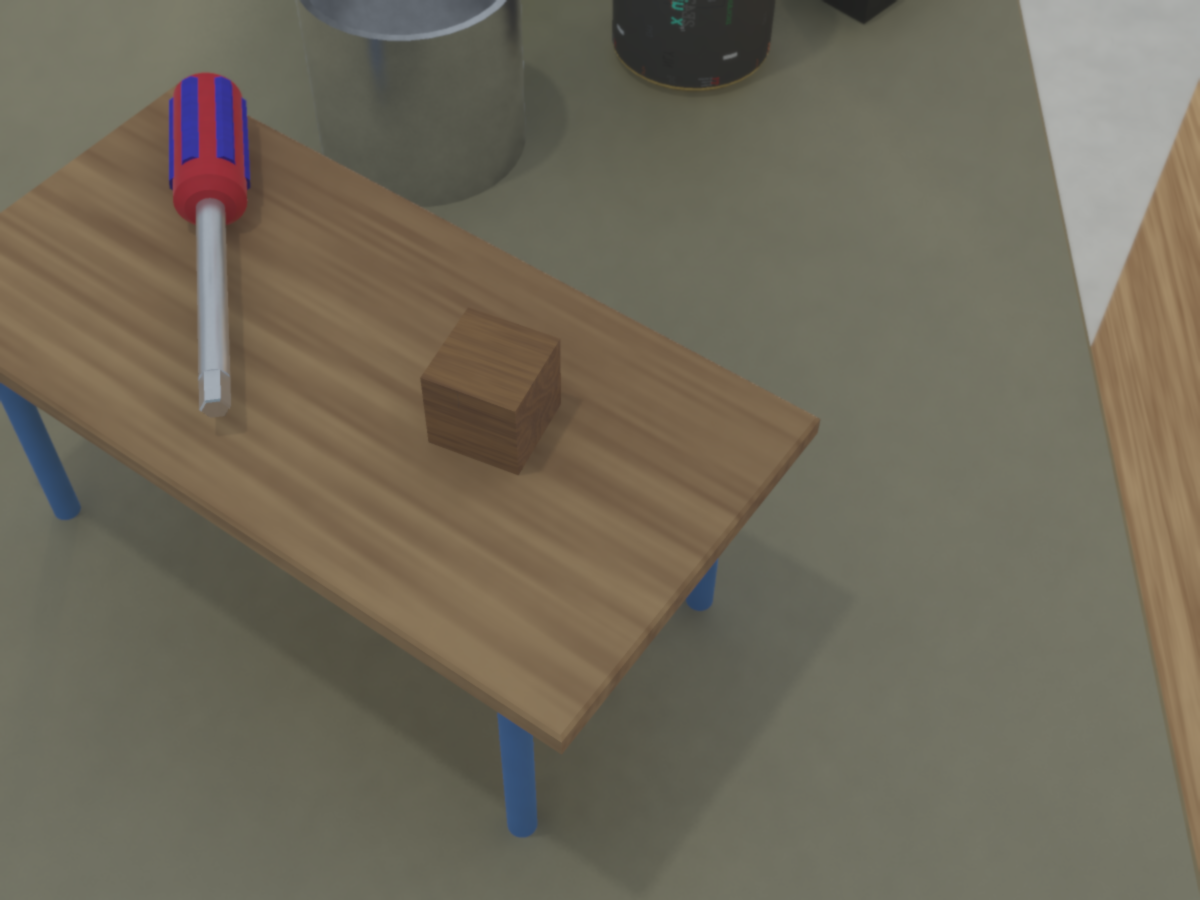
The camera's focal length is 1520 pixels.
Judging by eye, the block near <492, 390> is 36.6 cm from the camera.
Relative to the camera, the surface at <934, 731> sits at a depth of 44.7 cm.
Straight-line distance, the block near <492, 390> to the screwdriver near <210, 206>: 11.0 cm.
Seen from the camera, of the surface at <197, 528> and the screwdriver near <210, 206> the further one is the surface at <197, 528>.
Judging by eye, the surface at <541, 616> is 35.8 cm from the camera.
The range offset of the surface at <100, 124> beyond the surface at <171, 317> is 19.2 cm.
